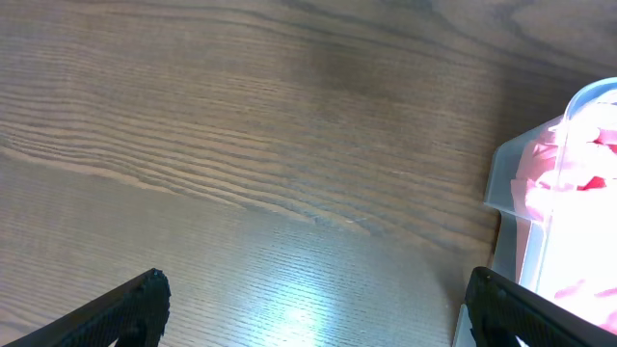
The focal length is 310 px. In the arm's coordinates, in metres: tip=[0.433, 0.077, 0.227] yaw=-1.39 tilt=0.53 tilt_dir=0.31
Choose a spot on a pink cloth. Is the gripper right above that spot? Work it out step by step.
Pink cloth: pixel (579, 198)
Where the gripper would land: (326, 221)
Offset right in the image ≈ 0.180 m
Offset up in the image ≈ 0.026 m
Image right, in the arm's axes = (cos(yaw), sin(yaw)) = (cos(-1.39), sin(-1.39)) = (0.180, -0.984)
Image up, in the arm's axes = (-sin(yaw), cos(yaw)) = (0.984, 0.180)
Move = offset right * image right + offset up * image up = 0.180 * (0.180, -0.984) + 0.026 * (0.984, 0.180) = (0.058, -0.172) m
New position = tip + move = (0.433, 0.077) + (0.058, -0.172) = (0.491, -0.095) m
Distance to move = sqrt(0.058^2 + (-0.172)^2) = 0.182 m
Lined up (within 0.02 m)? 0.182 >= 0.02, so no
